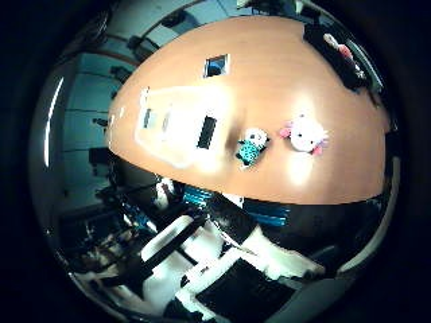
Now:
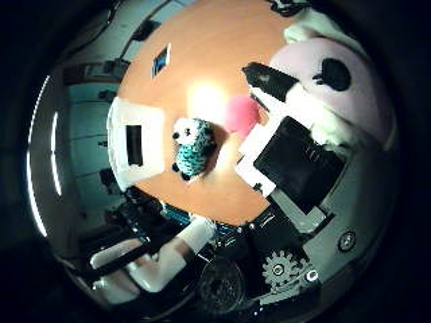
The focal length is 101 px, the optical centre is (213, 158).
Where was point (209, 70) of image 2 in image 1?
[268, 101]
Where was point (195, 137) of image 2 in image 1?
[263, 141]
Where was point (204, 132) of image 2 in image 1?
[266, 139]
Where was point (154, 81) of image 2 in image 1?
[207, 81]
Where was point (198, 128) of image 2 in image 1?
[265, 136]
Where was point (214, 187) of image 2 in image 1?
[256, 173]
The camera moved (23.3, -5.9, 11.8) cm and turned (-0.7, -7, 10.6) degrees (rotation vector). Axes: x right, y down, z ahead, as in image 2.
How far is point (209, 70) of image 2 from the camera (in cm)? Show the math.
Match in image 1: (268, 101)
Lens distortion: too large to triangulate
Depth ≈ 21.1 cm
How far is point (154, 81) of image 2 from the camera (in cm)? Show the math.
Match in image 1: (207, 81)
Lens distortion: too large to triangulate
Depth ≈ 35.3 cm
